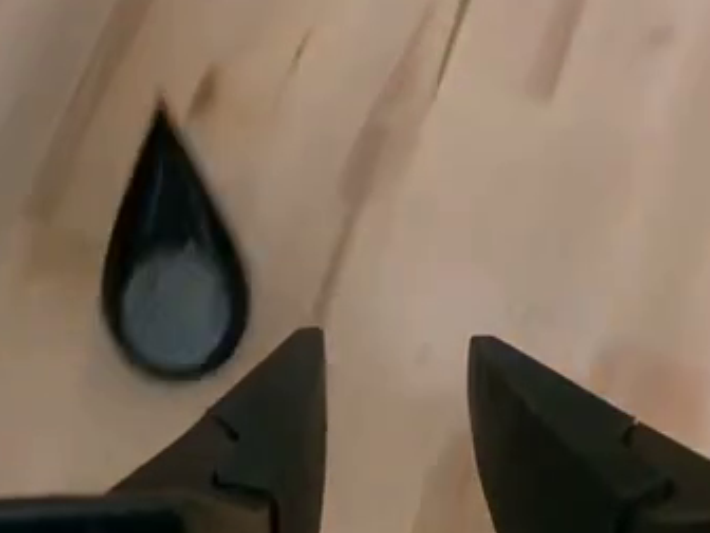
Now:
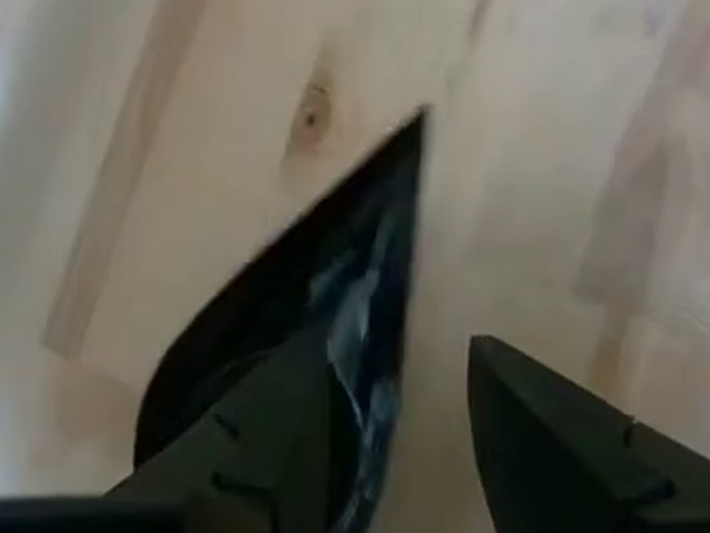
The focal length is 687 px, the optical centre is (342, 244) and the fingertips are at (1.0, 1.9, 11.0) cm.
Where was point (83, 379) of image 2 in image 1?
[52, 235]
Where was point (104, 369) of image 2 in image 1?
[68, 226]
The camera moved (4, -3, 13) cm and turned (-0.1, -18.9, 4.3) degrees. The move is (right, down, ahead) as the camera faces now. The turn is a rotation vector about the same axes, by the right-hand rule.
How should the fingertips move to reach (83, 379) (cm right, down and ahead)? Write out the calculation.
Match in image 1: (52, 235)
Lens distortion: small
Corrected for the turn = (52, 235) rotated by (0.1, 18.9, -4.3) degrees = (294, 246)
Disparity in x = 294 − 83 = 211 px
Pixels from centre = 294 − 342 = -48 px
Depth = (focal length × move right − pixels from centre × move ahead) / disparity = (687 × 4 − (-48) × 13) / 211 = (2748 − (-624)) / 211 = 3372 / 211 = 16.0 cm
Right of the camera = (x − centre x) × depth / focal length = (83 − 342) × 16.0 / 687 = -6.0 cm
Down from the camera = (y − centre y) × depth / focal length = (379 − 244) × 16.0 / 687 = 3.1 cm
Offset = (right, down, depth) − fingertips = (-6.0, 3.1, 16.0) − (1.0, 1.9, 11.0) = (-7.0, 1.2, 5.0) cm
Would closing now pinch that exact spot? no
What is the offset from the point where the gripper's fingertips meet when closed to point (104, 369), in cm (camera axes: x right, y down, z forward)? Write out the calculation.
Match in image 1: (68, 226)
Lens distortion: small
Corrected for the turn = (68, 226) rotated by (0.1, 18.9, -4.3) degrees = (307, 237)
Disparity in x = 307 − 104 = 203 px
Pixels from centre = 307 − 342 = -35 px
Depth = (focal length × move right − pixels from centre × move ahead) / disparity = (687 × 4 − (-35) × 13) / 203 = (2748 − (-455)) / 203 = 3203 / 203 = 15.8 cm
Right of the camera = (x − centre x) × depth / focal length = (104 − 342) × 15.8 / 687 = -5.5 cm
Down from the camera = (y − centre y) × depth / focal length = (369 − 244) × 15.8 / 687 = 2.9 cm
Offset = (right, down, depth) − fingertips = (-5.5, 2.9, 15.8) − (1.0, 1.9, 11.0) = (-6.5, 1.0, 4.8) cm
Would closing now pinch that exact spot? no
